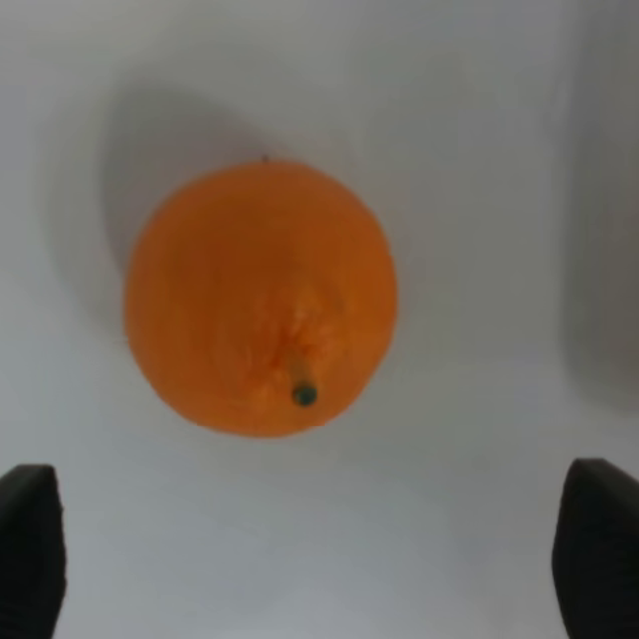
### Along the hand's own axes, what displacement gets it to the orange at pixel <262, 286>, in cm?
left by 0.9 centimetres / up by 0.6 centimetres / forward by 8.5 centimetres

